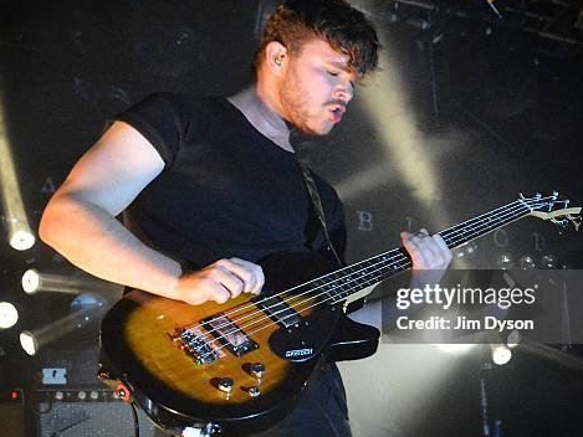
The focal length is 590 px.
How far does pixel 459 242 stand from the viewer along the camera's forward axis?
285cm

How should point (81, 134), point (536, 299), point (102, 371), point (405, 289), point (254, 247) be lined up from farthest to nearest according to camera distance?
point (536, 299) > point (81, 134) > point (405, 289) > point (254, 247) > point (102, 371)

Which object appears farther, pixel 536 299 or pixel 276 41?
pixel 536 299

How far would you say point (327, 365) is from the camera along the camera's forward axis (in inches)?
82.2

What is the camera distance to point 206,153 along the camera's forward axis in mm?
2196

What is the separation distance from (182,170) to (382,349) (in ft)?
12.6

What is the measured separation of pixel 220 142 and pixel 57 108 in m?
3.65

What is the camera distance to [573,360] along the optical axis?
639 centimetres

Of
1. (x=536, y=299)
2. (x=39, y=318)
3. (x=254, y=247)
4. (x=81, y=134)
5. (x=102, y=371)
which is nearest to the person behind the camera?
(x=102, y=371)

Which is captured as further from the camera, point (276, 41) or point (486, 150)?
point (486, 150)

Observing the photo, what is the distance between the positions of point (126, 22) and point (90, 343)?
2.74 m

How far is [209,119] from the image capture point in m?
2.29

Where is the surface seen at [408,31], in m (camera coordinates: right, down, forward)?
(1.17, -1.87, 5.82)

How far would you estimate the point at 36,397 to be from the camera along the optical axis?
4.08 metres

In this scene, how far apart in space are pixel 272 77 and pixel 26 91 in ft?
11.3

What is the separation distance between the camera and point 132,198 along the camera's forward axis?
6.35 feet

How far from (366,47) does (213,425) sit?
1.85 m

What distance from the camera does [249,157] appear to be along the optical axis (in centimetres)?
231

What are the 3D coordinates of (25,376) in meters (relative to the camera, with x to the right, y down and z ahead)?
(-1.88, 1.12, 4.23)

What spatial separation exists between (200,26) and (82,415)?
3419mm

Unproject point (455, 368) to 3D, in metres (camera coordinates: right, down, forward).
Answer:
(1.69, 1.54, 5.97)

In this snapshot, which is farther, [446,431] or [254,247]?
[446,431]

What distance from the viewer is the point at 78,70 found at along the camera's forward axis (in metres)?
5.27
